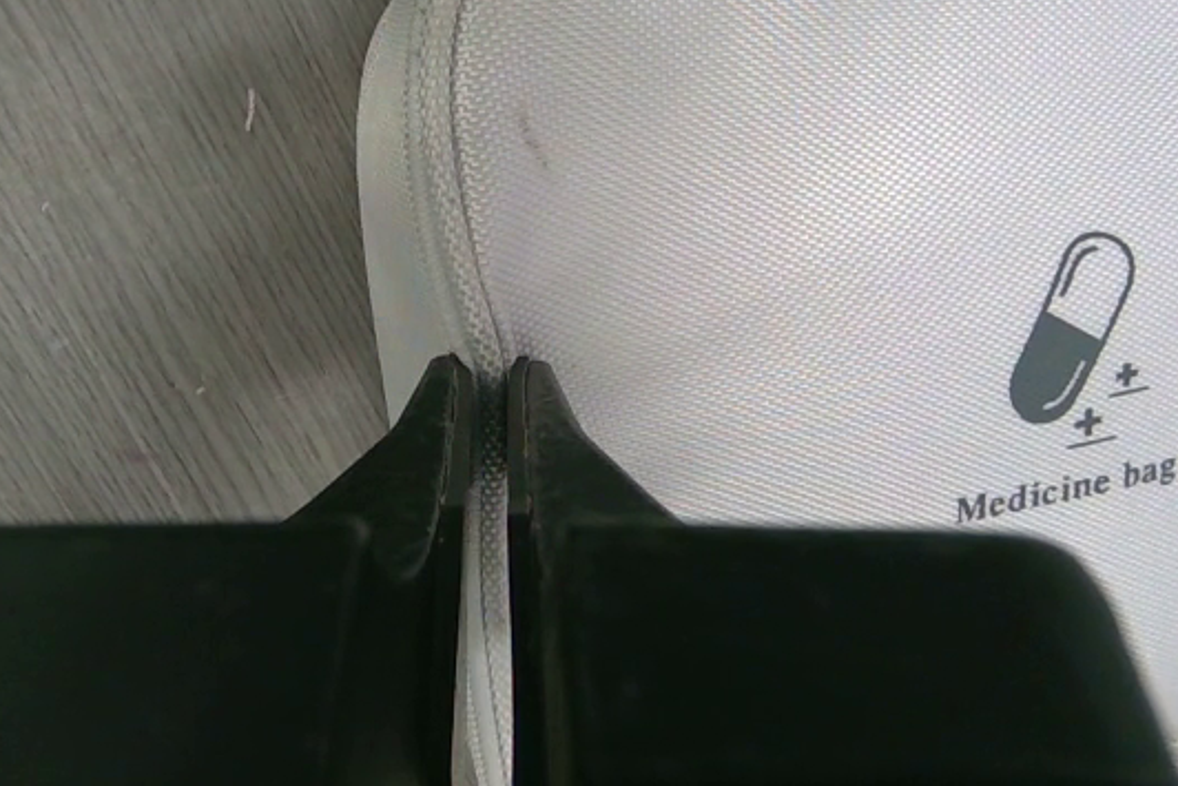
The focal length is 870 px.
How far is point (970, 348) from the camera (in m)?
0.17
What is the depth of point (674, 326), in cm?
15.4
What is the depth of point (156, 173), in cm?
20.4
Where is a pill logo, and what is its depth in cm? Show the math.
Pixel: (1094, 275)
Opposite edges: (1033, 421), (1111, 235)
Size in pixels = √((1111 − 1033)² + (421 − 235)²) = 202 px
True size ≈ 4.1 cm
Distance = focal length × true size / size in pixels = 870 × 4.1 / 202 = 17.7 cm
